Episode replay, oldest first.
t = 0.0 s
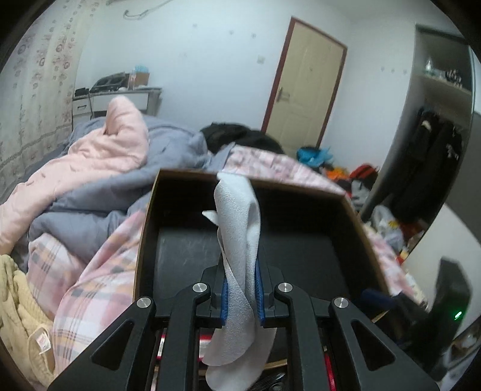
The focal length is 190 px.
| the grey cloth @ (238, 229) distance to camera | 0.098 m |
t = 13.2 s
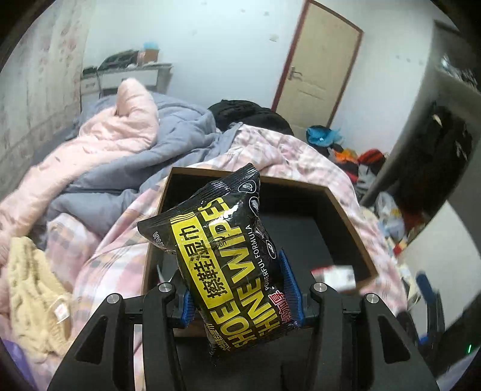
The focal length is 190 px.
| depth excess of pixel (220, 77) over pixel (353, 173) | 0.239 m |
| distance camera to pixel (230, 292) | 0.082 m |
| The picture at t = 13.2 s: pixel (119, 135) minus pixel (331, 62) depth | -1.207 m |
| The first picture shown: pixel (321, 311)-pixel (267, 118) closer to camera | pixel (321, 311) |
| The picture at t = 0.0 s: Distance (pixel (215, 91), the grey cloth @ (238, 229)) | 2.062 m |
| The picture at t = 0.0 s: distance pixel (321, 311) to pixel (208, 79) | 2.114 m |
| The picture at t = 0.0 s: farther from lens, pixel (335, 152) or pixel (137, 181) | pixel (335, 152) |
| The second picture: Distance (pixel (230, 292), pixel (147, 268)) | 0.122 m |
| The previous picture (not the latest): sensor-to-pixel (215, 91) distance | 1.732 m |
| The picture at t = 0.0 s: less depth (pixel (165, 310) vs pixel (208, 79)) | pixel (165, 310) |
